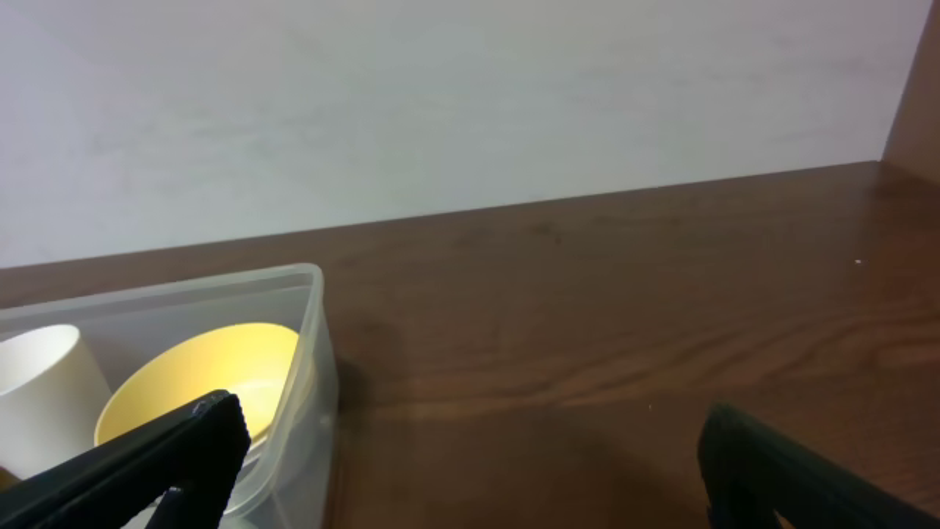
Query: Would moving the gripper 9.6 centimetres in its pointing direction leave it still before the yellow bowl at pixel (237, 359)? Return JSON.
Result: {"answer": true}
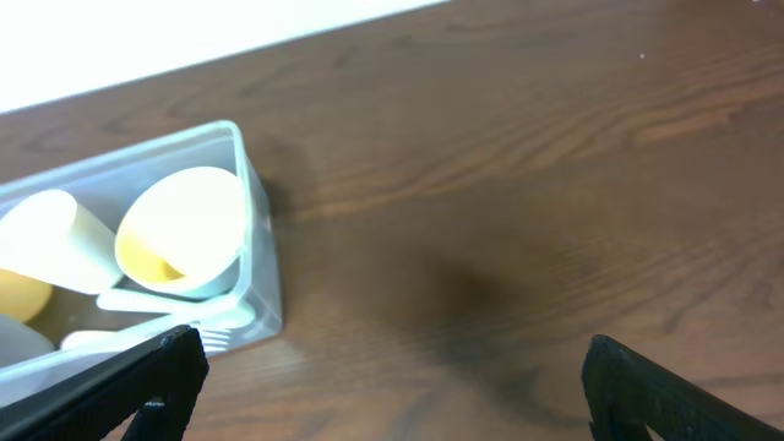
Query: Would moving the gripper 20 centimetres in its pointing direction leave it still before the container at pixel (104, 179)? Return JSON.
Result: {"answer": true}
